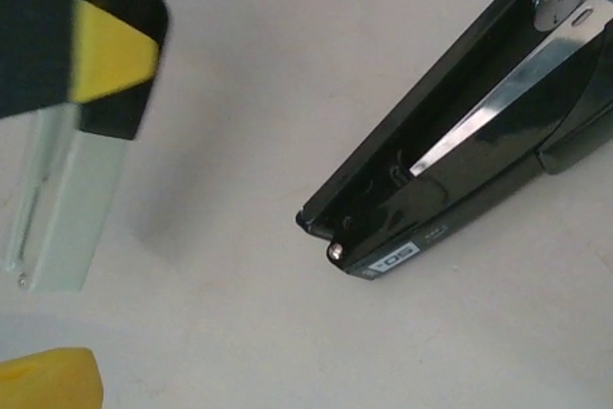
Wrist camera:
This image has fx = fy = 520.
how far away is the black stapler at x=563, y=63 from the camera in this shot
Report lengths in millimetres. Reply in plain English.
The distance between the lens and the black stapler is 176 mm.

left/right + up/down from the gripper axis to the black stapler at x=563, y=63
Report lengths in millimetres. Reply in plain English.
In gripper coordinates, pointing the fingers straight at the black stapler at x=563, y=63 calls for a shift of 70 mm to the right and 32 mm up.

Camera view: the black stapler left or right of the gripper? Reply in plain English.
To bring the tool in line with the black stapler, nudge it right.

